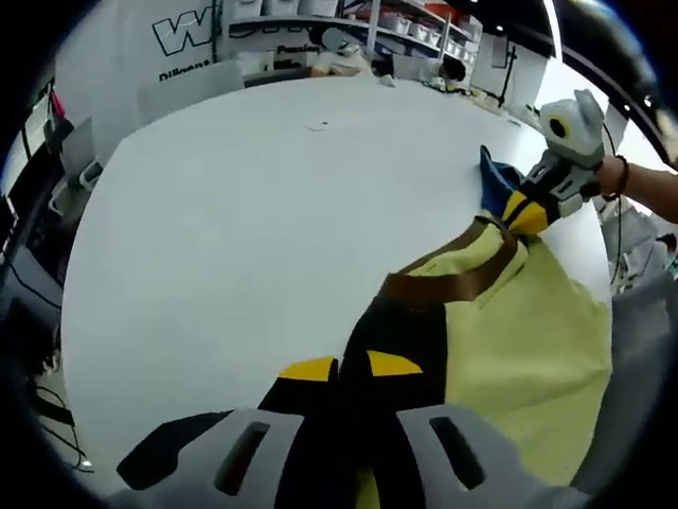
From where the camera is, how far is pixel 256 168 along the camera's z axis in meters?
0.24

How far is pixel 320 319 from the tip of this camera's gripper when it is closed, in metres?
0.02

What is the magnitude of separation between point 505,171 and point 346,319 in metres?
0.35

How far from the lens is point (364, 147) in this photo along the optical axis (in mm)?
292

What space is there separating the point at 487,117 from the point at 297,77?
1598 mm

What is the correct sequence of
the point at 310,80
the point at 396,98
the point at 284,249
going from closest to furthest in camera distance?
1. the point at 284,249
2. the point at 396,98
3. the point at 310,80

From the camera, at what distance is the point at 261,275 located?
0.514ft

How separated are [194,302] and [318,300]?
9.4 centimetres

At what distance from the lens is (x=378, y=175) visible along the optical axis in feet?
0.81

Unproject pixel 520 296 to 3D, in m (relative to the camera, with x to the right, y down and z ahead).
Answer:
(0.158, 0.038, 0.153)

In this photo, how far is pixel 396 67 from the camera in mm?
1807

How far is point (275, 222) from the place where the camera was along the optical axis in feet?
0.62

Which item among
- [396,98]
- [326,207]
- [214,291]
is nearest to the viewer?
[214,291]

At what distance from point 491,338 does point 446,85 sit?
1343mm

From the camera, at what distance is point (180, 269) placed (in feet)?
0.49

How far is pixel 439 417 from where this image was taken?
0.05 metres

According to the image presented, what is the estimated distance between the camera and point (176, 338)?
0.384 feet

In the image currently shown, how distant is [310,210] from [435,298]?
0.13 m

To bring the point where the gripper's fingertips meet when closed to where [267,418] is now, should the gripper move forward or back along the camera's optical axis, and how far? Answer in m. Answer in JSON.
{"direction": "back", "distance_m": 0.071}

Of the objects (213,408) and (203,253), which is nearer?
(213,408)

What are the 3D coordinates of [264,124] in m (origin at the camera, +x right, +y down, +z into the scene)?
(-0.145, -0.235, 0.341)

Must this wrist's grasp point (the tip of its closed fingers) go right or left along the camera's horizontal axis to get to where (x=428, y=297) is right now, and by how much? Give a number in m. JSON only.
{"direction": "right", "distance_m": 0.058}

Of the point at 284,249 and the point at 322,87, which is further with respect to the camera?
the point at 322,87

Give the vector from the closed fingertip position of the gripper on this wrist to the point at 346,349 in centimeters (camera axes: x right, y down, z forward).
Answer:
(0.4, 0.6, 0.0)

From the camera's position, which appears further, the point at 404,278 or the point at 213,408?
the point at 404,278

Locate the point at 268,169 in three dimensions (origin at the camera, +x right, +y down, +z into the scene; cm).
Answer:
(-9.0, -10.1, 24.2)

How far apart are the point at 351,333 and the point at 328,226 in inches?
3.69
